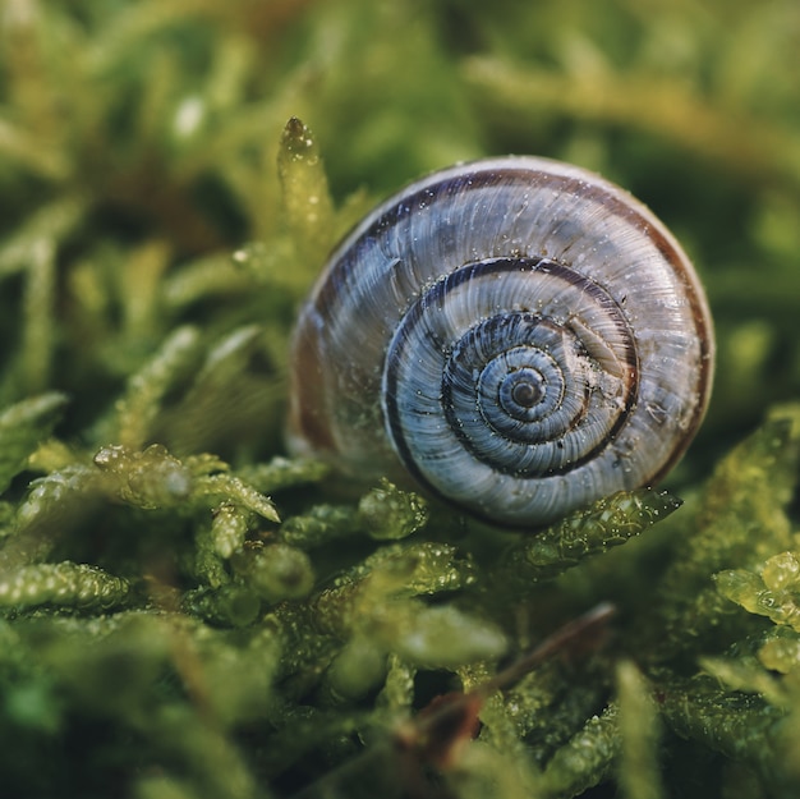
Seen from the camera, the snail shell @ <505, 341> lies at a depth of 48 millimetres.
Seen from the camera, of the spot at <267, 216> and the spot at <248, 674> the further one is the spot at <267, 216>.
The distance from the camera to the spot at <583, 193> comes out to 49 millimetres.
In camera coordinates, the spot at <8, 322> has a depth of 63 millimetres.
